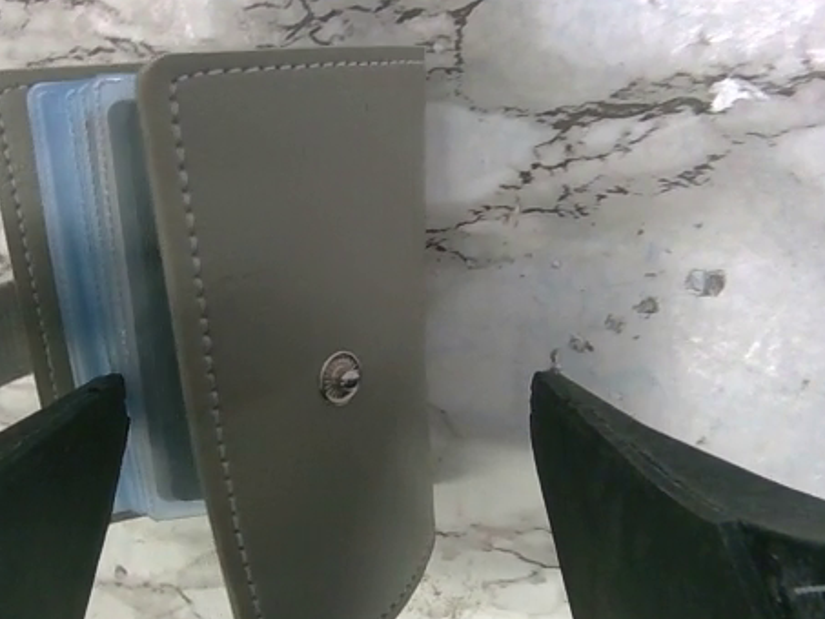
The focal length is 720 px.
Prompt: Which side of the fingers is the card holder located at 213,219 on, and how far over? Use a full sentence.
Response: In the left-right direction, the card holder located at 213,219 is displaced from the claw by 1.5 centimeters to the left.

